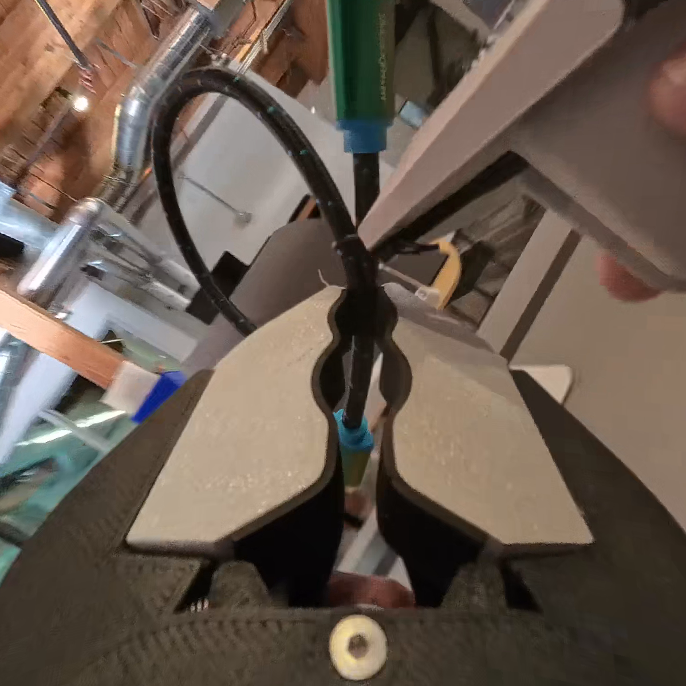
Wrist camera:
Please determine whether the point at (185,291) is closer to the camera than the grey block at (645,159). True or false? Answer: false
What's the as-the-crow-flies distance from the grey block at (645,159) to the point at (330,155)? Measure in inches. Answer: ~207 in
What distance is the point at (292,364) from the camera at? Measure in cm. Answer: ~10 cm
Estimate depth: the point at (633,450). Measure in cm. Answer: ~35 cm
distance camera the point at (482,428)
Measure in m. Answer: ~0.08 m
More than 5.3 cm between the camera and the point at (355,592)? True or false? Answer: true
